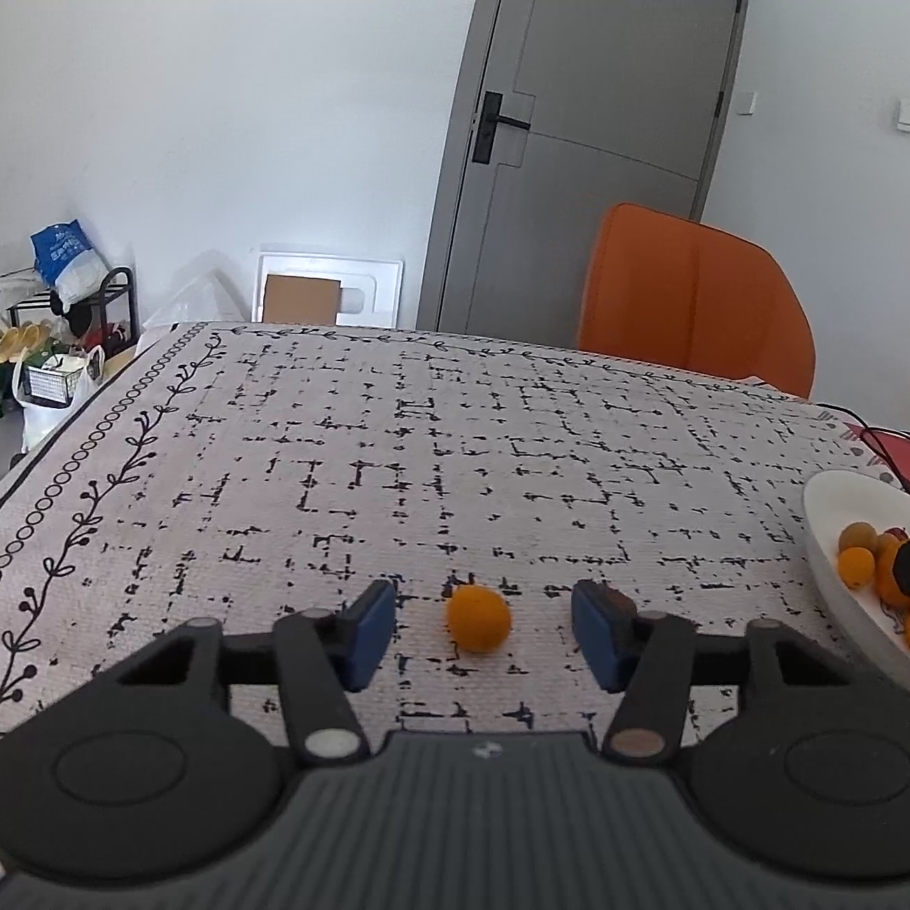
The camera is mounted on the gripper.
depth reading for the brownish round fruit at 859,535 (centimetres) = 26
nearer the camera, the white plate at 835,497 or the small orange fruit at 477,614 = small orange fruit
